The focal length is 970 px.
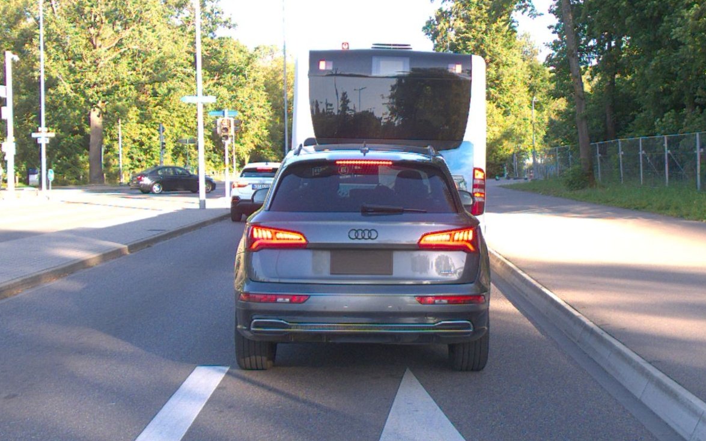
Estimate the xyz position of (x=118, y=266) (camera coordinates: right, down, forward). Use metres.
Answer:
(-3.52, 0.65, 14.80)

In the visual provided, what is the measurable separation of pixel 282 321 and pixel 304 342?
440 millimetres

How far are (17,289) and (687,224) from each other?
12928 millimetres

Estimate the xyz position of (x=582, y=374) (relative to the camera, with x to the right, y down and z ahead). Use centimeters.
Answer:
(170, 108, 720)

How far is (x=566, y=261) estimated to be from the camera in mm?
13204

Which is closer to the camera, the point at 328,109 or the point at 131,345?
the point at 131,345

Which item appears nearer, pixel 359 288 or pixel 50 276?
pixel 359 288

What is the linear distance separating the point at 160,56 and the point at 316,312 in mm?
69805

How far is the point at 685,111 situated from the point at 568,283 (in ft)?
81.8

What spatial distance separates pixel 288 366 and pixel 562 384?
192 cm

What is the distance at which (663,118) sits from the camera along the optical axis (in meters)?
36.0

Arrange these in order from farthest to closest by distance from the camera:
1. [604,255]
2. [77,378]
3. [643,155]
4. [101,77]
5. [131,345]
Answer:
[101,77], [643,155], [604,255], [131,345], [77,378]

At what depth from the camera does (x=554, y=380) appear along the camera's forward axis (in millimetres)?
6929

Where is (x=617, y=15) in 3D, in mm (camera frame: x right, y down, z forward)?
(11473, -8457, 41331)

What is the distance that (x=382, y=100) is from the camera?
40.4ft

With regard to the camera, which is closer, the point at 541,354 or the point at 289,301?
the point at 289,301

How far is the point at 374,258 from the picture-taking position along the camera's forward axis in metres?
6.56

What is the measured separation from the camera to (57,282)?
41.6 feet

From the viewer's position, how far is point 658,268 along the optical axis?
11.9 m

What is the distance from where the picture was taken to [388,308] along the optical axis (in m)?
6.53

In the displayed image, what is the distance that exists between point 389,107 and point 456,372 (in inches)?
224

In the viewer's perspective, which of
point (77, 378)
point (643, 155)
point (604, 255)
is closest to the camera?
point (77, 378)

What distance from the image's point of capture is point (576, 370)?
24.1 ft
